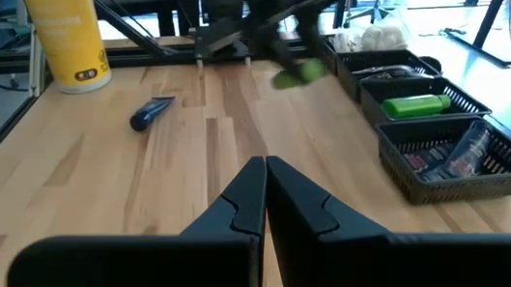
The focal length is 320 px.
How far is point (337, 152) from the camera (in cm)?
45.4
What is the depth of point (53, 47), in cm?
54.9
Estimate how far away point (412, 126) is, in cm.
42.4
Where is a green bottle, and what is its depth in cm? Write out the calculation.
Position in the image: (424, 104)
Endpoints: (385, 109), (450, 102)
Apparent size = sqrt((450 - 385)**2 + (109 - 102)**2) = 65 px
True size ~ 10.1 cm
Depth = focal length * true size / apparent size = 320 * 10.1 / 65 = 49.7 cm
